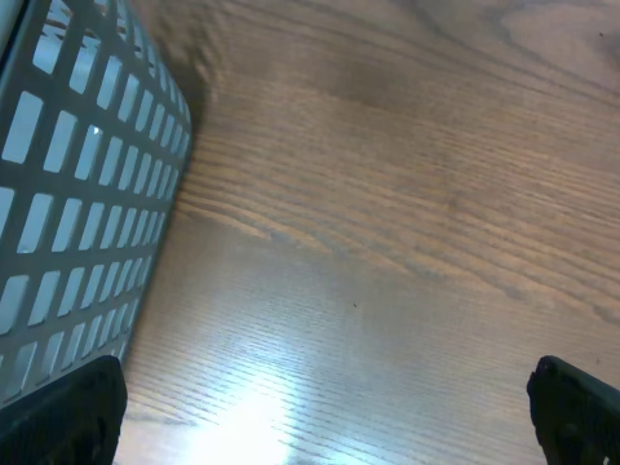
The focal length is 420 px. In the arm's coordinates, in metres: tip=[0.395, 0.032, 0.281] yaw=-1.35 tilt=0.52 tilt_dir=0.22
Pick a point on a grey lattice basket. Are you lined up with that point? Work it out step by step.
Grey lattice basket: at (49, 118)
Spot straight below the gripper: (321, 291)
Error right in the image ~ -0.111 m
Error up in the image ~ 0.085 m
Image right, in the arm's axes = (cos(yaw), sin(yaw)) = (cos(-1.35), sin(-1.35)) = (0.219, -0.976)
Image up, in the arm's axes = (-sin(yaw), cos(yaw)) = (0.976, 0.219)
Move = error right * image right + error up * image up = -0.111 * (0.219, -0.976) + 0.085 * (0.976, 0.219) = (0.059, 0.127) m
New position = tip + move = (0.395, 0.032) + (0.059, 0.127) = (0.454, 0.159) m
Length of the move = sqrt(0.059**2 + 0.127**2) = 0.140 m
Lined up (within 0.02 m)? 0.140 >= 0.02, so no
